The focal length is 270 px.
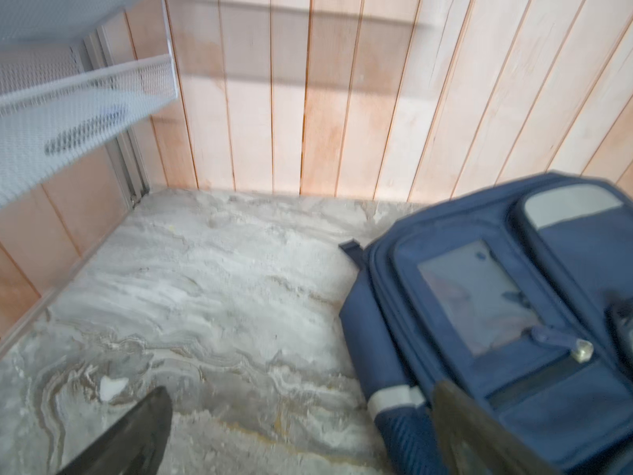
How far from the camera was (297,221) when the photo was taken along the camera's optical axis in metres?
0.391

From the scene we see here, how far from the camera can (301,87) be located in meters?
0.396

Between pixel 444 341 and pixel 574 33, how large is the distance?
458mm

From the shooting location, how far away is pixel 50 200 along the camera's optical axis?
29.5 centimetres

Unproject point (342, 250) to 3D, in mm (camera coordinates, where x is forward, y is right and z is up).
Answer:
(352, 32, -17)

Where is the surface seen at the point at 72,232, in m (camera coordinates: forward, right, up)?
(0.311, -0.302, 0.005)

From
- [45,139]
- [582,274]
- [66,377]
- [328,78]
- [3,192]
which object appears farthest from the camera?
[328,78]

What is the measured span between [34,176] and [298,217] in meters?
0.285

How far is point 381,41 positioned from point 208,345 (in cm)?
41.2

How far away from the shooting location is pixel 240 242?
34.4 centimetres

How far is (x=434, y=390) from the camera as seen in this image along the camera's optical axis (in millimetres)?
94

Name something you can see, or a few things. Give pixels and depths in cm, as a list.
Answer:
- bag (505,308): 20.7 cm

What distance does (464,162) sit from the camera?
0.471 metres

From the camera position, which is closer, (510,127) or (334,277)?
(334,277)

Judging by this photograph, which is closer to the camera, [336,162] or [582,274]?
[582,274]

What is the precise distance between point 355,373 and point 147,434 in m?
0.183

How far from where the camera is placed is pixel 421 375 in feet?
0.553

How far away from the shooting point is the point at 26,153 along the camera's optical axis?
158 millimetres
